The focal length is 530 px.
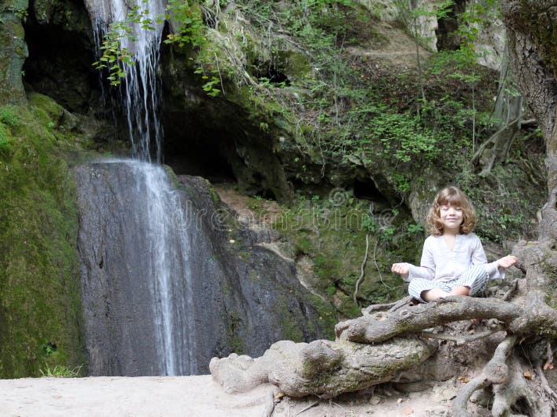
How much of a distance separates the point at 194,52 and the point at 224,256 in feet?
12.8

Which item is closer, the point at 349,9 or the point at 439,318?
the point at 439,318

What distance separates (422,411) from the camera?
3161mm

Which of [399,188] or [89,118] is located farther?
[89,118]

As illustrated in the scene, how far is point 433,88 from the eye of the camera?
10.5 metres

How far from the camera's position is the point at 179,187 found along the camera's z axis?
930 centimetres

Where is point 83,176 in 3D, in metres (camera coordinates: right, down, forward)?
(-3.10, -0.52, 8.50)

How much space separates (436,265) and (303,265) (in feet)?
19.4

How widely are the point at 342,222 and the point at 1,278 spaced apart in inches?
227

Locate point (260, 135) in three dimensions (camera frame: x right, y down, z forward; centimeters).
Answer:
(-36, -142, 1033)

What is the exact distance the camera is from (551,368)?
130 inches

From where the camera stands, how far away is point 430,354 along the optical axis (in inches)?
133

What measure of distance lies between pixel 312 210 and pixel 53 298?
16.3 feet

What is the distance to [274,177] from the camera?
10770mm

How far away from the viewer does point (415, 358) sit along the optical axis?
3249 mm

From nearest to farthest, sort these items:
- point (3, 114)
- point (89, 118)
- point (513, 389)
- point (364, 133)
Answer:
point (513, 389) → point (3, 114) → point (364, 133) → point (89, 118)

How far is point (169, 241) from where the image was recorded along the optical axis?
8.48 meters

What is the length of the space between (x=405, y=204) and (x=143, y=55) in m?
5.73

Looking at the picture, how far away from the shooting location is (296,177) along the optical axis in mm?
10386

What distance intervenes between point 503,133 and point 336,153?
297 centimetres

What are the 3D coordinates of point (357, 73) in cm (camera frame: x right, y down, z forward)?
(163, -277, 1088)

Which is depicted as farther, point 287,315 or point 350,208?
point 350,208

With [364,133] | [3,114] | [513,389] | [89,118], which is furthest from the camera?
[89,118]
